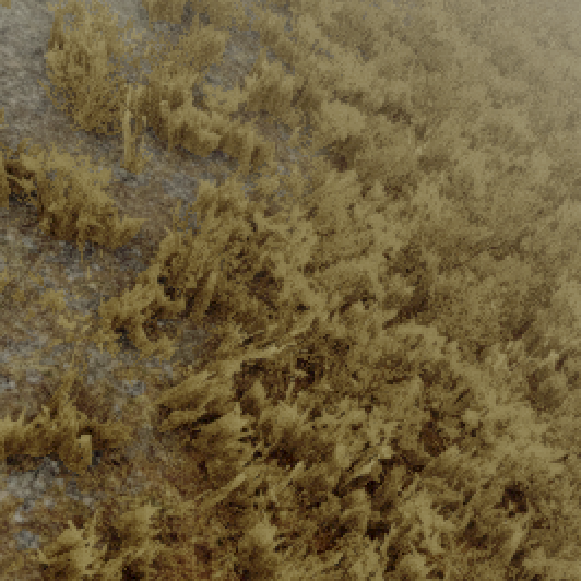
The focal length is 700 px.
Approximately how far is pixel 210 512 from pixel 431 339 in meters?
2.05

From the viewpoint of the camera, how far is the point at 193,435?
4066 millimetres

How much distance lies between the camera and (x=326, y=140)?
680cm

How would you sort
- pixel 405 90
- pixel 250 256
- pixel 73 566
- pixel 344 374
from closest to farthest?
1. pixel 73 566
2. pixel 344 374
3. pixel 250 256
4. pixel 405 90

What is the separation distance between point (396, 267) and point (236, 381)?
6.74ft

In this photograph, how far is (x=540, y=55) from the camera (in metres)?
10.8

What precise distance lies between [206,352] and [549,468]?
2.33 meters

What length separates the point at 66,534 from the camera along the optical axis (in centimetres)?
309

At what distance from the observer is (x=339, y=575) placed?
357 centimetres

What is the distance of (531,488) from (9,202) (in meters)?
3.91

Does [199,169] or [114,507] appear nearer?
[114,507]

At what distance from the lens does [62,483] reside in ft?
11.4

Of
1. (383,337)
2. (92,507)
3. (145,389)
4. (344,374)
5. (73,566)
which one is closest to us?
(73,566)

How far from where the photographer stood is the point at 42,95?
5.56m

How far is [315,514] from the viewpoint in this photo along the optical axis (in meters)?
3.98

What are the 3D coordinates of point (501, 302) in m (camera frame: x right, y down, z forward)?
(1.75, 0.12, 5.61)

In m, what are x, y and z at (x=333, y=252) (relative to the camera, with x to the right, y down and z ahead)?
(0.35, -0.26, 5.35)

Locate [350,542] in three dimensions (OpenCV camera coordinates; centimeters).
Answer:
(35, 143, 377)

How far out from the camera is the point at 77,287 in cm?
436

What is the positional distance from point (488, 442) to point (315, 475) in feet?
3.95

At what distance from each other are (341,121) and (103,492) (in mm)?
4030

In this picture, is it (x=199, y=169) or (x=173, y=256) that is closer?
(x=173, y=256)

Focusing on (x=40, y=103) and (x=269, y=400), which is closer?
(x=269, y=400)
